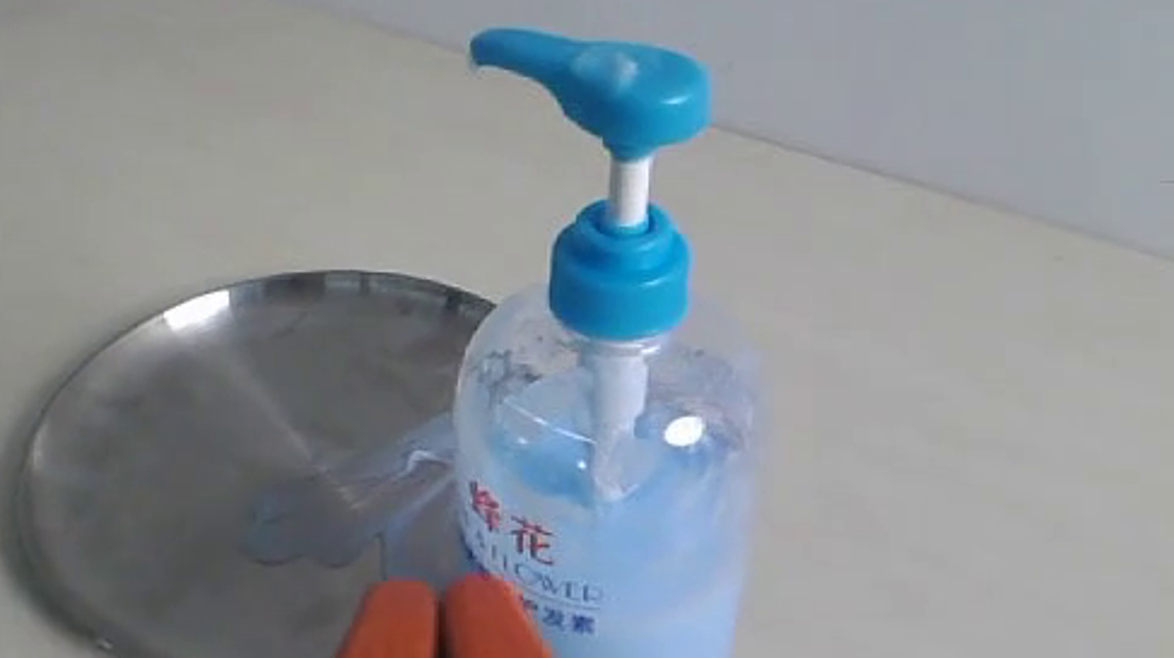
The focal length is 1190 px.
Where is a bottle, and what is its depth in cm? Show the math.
Position in the image: (606, 401)
Edge pixels: (457, 400), (755, 414)
Size in pixels = sqrt((755 - 457)^2 + (414 - 400)^2) = 298 px
Actual size ≈ 8.0 cm
Depth = focal length * actual size / size in pixels = 1190 * 8.0 / 298 = 31.9 cm
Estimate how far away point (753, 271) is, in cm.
64.7
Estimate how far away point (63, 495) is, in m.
0.534
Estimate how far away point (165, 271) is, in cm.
67.3
